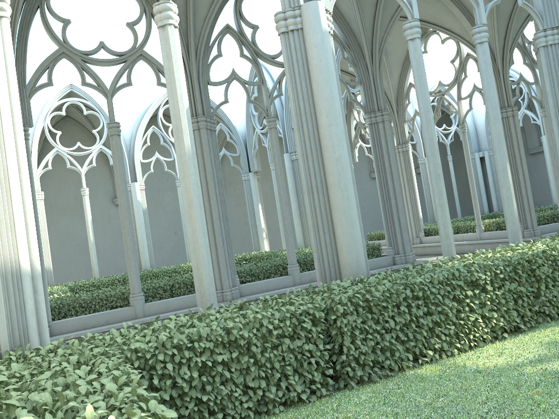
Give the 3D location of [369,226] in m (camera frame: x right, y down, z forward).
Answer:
(5.00, 0.95, 26.82)

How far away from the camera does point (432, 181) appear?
637cm

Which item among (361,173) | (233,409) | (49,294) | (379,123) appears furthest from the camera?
(361,173)

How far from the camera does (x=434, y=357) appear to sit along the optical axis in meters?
4.69

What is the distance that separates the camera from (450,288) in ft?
16.6

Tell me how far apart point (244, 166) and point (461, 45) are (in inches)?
352

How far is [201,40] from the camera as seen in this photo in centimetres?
986

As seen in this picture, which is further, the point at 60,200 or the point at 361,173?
the point at 361,173

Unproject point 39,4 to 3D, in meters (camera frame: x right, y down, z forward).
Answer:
(-4.41, -3.76, 8.88)

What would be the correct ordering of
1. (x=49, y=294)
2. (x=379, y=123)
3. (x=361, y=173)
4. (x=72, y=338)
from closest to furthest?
1. (x=72, y=338)
2. (x=49, y=294)
3. (x=379, y=123)
4. (x=361, y=173)

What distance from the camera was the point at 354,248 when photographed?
210 inches

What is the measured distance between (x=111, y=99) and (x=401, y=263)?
7347 mm

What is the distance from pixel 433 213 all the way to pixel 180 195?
1223cm

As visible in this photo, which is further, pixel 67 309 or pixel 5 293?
pixel 67 309

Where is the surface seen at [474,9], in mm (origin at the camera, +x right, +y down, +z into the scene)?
(2847, -2919, 7063)

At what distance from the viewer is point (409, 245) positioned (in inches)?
454

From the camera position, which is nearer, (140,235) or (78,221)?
(140,235)

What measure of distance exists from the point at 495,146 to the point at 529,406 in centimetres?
446

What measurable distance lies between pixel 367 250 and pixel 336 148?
6822mm

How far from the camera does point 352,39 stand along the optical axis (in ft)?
38.7

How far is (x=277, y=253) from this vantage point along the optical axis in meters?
15.4

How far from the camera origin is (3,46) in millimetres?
4324

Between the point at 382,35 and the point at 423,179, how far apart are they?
500 inches
